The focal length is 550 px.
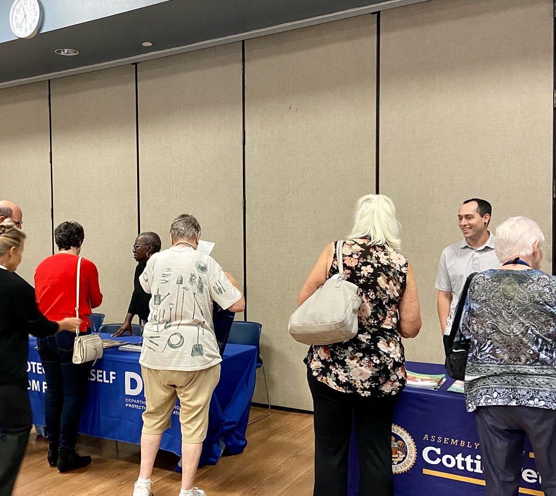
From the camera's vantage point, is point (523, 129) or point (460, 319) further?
point (523, 129)

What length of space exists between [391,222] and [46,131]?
5.07m

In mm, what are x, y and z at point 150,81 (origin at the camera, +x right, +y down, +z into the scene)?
(-1299, -1684, 5561)

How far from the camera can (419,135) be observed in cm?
434

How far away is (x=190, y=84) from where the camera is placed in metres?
5.33

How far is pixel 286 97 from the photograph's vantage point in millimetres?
4875

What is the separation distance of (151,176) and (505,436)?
435 cm

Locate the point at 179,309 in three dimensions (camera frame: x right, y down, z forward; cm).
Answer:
(-52, 33, 291)

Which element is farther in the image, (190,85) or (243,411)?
(190,85)

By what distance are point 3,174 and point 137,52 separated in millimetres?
2516

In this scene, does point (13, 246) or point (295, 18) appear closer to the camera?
point (13, 246)

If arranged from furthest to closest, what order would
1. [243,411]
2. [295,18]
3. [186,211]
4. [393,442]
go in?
1. [186,211]
2. [295,18]
3. [243,411]
4. [393,442]

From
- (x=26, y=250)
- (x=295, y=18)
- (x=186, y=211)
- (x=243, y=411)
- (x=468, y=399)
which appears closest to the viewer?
(x=468, y=399)

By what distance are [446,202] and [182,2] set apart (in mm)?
2488

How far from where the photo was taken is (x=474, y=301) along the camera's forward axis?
85.5 inches

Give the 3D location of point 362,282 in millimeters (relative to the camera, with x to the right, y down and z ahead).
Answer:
(363, 147, 2376)

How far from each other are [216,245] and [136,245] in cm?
125

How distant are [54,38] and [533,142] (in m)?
4.02

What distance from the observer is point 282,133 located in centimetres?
490

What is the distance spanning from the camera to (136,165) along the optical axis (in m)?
5.68

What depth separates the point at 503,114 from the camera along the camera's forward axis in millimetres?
4039

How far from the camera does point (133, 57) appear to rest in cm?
550

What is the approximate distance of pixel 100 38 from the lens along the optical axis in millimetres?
4859
